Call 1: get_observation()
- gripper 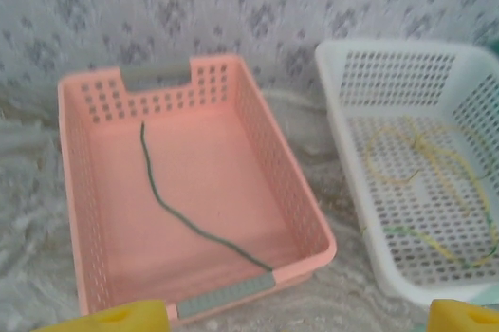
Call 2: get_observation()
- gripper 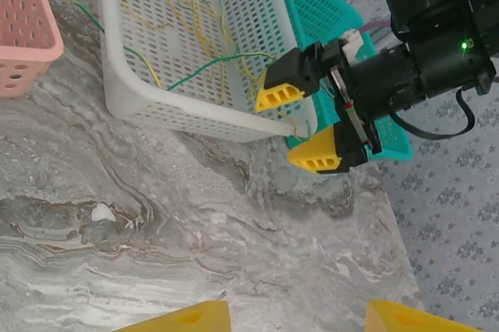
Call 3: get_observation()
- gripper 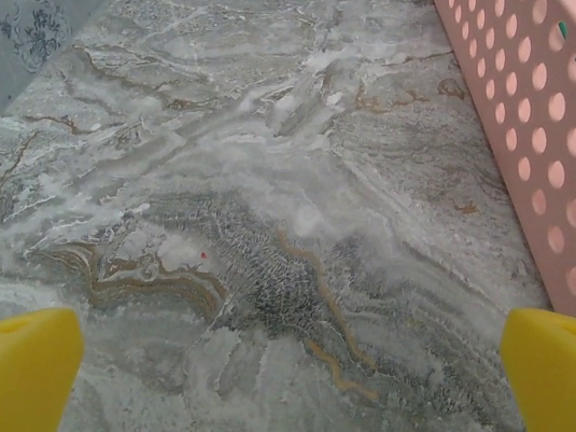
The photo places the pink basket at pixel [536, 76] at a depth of 14.2 cm.
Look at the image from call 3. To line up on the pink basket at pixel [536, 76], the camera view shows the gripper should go up.
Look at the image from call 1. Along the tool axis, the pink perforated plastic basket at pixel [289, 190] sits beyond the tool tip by 28.9 cm.
